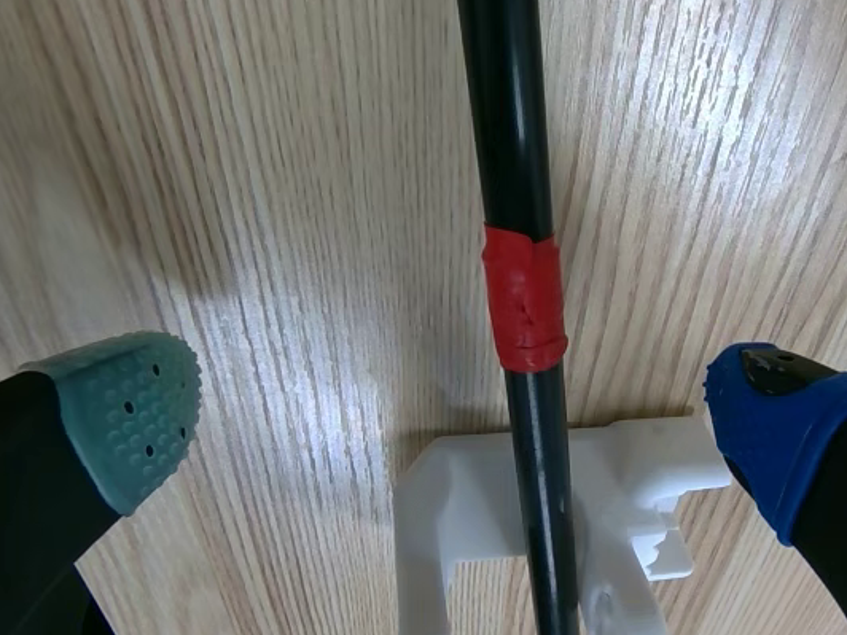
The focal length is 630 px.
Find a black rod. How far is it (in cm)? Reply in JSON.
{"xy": [518, 172], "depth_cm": 9.4}
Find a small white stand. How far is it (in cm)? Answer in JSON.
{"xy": [451, 554], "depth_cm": 15.5}
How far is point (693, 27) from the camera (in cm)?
11.2
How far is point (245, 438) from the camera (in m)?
0.15
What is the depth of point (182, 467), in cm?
15.5
